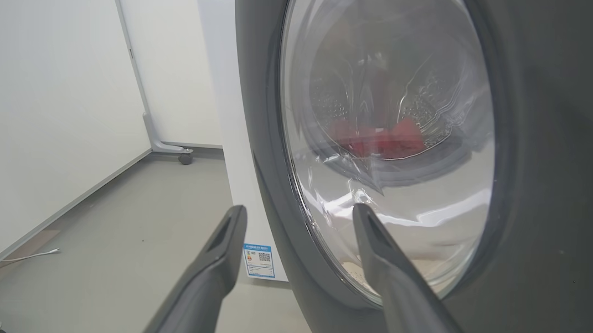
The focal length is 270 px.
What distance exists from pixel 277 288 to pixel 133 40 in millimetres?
1002

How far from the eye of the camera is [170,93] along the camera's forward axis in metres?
1.072

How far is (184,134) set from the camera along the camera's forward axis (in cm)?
116.0

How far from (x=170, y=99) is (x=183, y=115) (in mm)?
80

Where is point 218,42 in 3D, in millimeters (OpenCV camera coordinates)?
(-107, -169, 368)

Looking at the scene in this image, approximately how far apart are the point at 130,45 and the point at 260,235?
92.7 centimetres

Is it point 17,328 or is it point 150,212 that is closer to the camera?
point 17,328

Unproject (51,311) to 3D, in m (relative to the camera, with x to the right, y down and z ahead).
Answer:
(-0.521, 0.309, 0.551)

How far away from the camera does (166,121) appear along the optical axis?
113.9 centimetres

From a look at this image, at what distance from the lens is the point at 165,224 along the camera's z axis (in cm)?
80.1

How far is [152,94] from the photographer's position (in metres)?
1.083

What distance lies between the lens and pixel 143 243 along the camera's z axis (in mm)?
733

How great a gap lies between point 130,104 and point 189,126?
0.769 ft

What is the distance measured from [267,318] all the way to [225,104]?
0.424 m

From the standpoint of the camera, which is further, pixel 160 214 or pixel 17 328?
pixel 160 214

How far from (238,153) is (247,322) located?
341 millimetres

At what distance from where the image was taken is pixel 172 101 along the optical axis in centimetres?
108.8

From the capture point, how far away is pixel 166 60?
100.6cm

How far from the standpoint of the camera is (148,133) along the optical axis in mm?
1161

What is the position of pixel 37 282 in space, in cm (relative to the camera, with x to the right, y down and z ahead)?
(-61.7, 27.8, 61.8)
